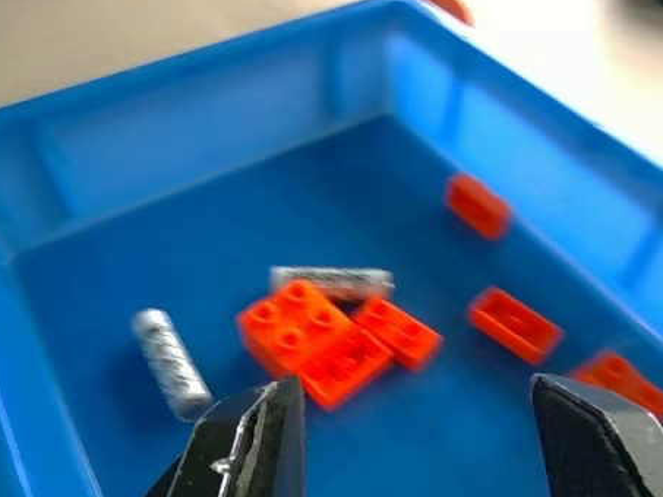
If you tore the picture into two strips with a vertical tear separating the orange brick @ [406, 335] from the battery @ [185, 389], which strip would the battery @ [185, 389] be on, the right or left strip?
left
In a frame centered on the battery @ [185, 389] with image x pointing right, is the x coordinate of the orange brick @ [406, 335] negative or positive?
positive
